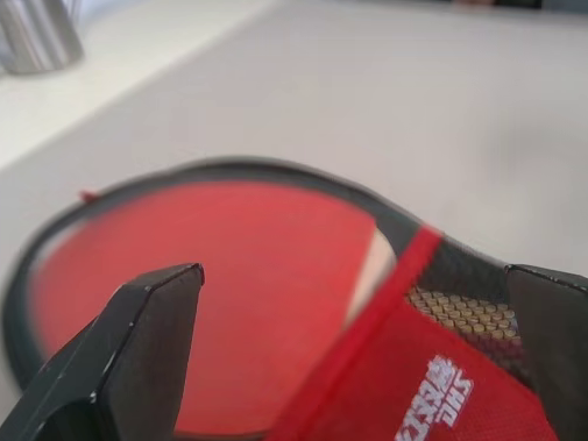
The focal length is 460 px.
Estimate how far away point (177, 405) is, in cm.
8.5
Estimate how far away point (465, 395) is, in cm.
14.6
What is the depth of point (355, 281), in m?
0.196
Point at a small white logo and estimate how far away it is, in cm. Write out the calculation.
Pixel: (443, 393)
Opposite edges: (410, 405), (453, 425)
Apparent size = sqrt((453 - 410)**2 + (425 - 405)**2) = 47 px
True size ~ 1.4 cm
Distance from the camera = focal length * true size / apparent size = 460 * 1.4 / 47 = 13.7 cm
